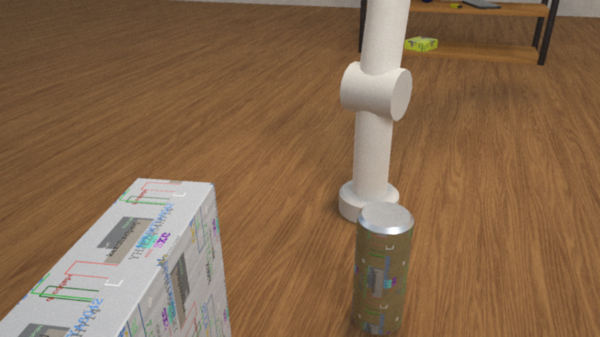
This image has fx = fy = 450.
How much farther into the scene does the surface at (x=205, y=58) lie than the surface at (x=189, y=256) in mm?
about 1230 millimeters

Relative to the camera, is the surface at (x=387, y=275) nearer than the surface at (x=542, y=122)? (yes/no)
yes

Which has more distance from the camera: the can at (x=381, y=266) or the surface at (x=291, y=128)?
the surface at (x=291, y=128)

